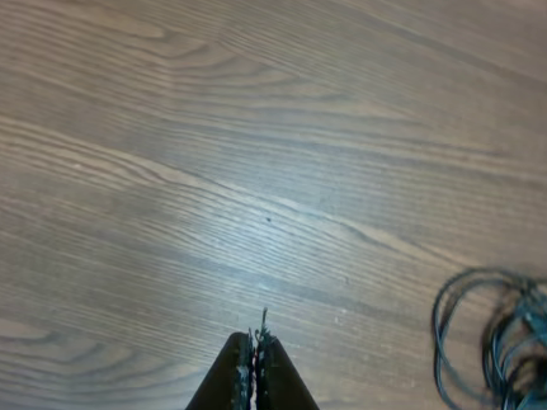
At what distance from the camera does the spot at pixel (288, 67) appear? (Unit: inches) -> 15.8 inches
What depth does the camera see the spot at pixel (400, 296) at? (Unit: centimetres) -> 40.0 centimetres
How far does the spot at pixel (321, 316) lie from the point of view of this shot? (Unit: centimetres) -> 38.1 centimetres
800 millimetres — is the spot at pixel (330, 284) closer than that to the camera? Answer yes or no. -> Yes
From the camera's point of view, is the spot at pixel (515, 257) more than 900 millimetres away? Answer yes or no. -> No
